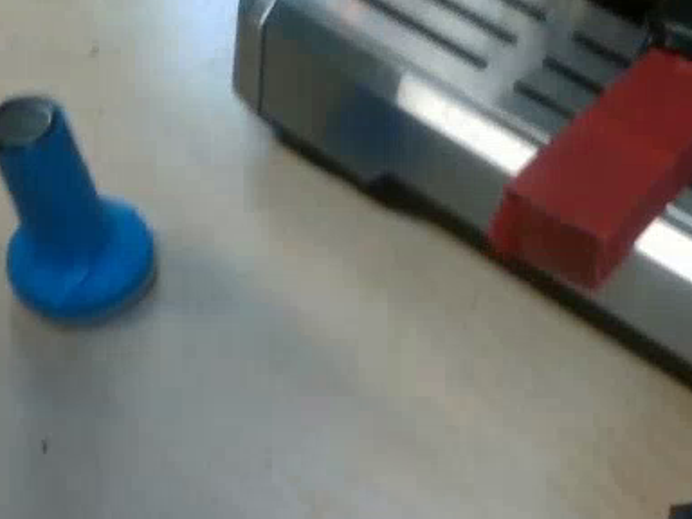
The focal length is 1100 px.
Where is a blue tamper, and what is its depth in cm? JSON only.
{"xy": [81, 253], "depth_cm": 37.1}
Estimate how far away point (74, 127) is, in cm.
44.3
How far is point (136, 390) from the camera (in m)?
0.367
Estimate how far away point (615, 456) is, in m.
0.344
